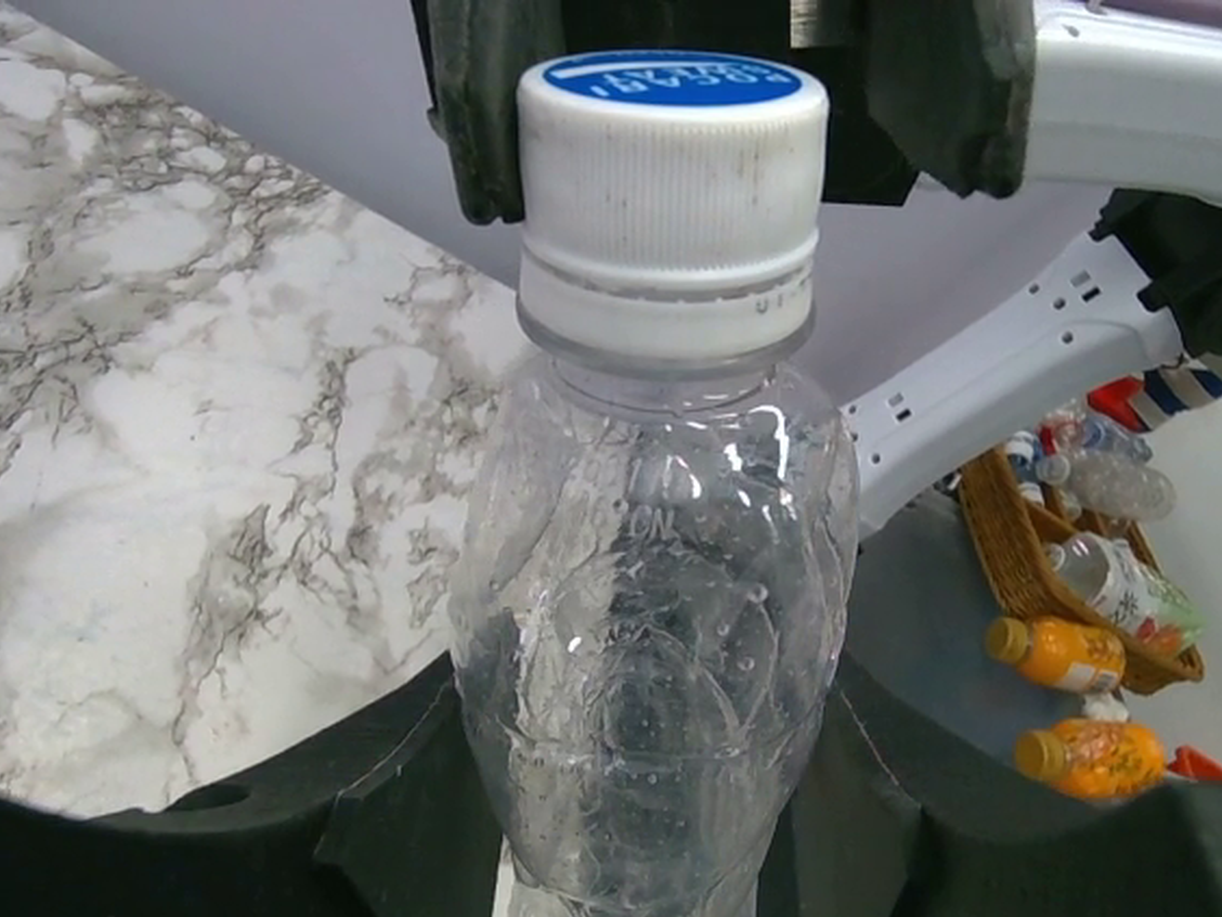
Which way, right or left, should the small container at column 1084, row 757 be shifted to be centred horizontally in the image? Answer in JSON. -> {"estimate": "left"}
Without touching the camera, which way should the bottle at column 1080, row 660 be moved sideways so that it's centred horizontally in the frame? Answer in JSON. -> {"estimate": "left"}
Does the bottle measure over 86 mm across? Answer in JSON. -> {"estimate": false}
